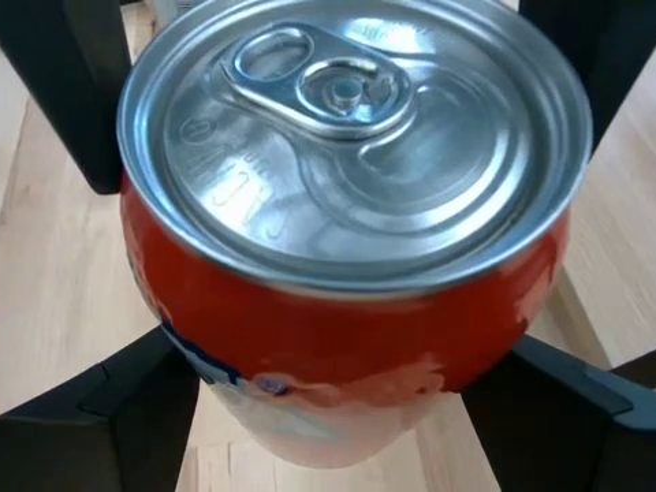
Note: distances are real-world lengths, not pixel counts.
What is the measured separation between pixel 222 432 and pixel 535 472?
17.7 cm

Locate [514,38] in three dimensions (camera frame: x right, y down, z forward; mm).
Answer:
(25, -28, 62)

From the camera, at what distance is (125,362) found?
7.3 cm

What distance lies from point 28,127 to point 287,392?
38.5 cm

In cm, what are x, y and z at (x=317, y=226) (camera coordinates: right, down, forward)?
(-0.1, -0.2, 5.3)

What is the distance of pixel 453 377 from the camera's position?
65 millimetres

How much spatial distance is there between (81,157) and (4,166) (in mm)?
341

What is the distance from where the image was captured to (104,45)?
61 mm

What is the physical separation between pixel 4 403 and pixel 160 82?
0.849ft

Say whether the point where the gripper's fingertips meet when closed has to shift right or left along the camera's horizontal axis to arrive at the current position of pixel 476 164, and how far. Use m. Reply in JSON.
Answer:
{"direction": "right", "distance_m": 0.017}

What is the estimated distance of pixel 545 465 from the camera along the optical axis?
7.4cm

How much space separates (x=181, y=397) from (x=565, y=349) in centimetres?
20.3

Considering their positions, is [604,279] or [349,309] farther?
[604,279]

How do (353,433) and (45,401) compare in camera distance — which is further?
(353,433)

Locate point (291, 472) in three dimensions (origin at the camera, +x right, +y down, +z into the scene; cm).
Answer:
(-1.8, 10.8, 20.9)

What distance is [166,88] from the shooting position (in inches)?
2.34

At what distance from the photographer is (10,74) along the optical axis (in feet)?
1.238

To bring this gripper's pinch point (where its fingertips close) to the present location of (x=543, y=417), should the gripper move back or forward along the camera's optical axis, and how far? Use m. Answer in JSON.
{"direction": "back", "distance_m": 0.035}

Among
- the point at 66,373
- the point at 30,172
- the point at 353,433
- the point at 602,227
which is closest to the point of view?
the point at 353,433

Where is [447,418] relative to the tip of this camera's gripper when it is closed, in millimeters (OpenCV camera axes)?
(56, 64, 108)

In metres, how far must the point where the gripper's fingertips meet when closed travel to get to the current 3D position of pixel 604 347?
0.134

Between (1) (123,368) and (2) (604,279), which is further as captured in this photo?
(2) (604,279)

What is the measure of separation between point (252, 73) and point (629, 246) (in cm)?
20.4

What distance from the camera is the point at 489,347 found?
0.063 metres

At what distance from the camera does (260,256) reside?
5.1cm

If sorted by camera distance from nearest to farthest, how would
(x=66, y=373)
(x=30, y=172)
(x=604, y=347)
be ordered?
(x=604, y=347)
(x=66, y=373)
(x=30, y=172)

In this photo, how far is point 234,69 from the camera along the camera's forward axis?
0.201 ft
